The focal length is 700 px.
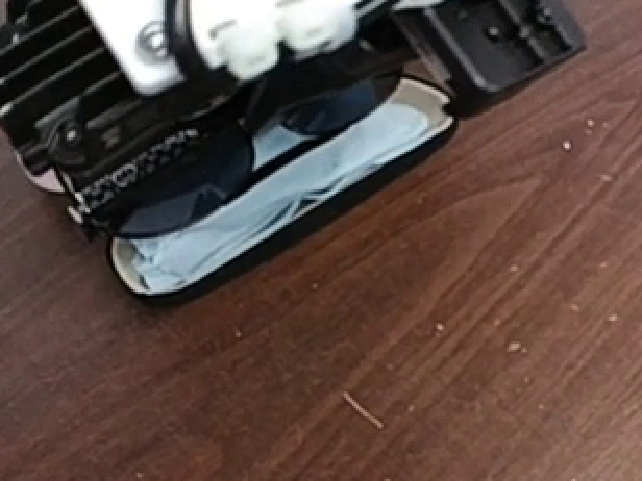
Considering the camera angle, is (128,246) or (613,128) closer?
(128,246)

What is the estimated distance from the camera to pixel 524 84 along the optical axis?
0.540ft

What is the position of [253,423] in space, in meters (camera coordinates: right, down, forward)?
(-0.026, 0.066, 0.250)

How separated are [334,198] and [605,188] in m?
0.129

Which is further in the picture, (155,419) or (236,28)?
(155,419)

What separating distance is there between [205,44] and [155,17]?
11 millimetres

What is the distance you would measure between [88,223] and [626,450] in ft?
0.677

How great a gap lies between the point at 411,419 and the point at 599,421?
0.072 meters

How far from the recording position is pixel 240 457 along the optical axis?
0.243 m

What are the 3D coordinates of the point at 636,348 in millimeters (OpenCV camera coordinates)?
(126, 43, 259)

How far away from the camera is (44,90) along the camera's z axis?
119 mm

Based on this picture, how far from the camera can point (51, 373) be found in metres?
0.264

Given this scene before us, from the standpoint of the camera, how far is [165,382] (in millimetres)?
260

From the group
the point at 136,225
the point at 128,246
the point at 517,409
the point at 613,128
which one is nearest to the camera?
the point at 136,225

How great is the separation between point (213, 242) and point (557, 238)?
0.144m

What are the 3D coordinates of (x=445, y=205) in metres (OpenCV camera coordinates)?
(0.053, -0.015, 0.300)

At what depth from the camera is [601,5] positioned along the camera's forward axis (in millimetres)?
380

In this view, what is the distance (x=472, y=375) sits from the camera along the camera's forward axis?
25.6 cm

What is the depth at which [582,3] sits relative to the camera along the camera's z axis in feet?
1.247

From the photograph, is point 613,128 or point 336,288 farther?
point 613,128

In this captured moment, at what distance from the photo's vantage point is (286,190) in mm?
271

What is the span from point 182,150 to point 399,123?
0.101 metres

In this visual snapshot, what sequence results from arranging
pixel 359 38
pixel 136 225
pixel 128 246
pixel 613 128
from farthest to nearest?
pixel 613 128
pixel 128 246
pixel 136 225
pixel 359 38
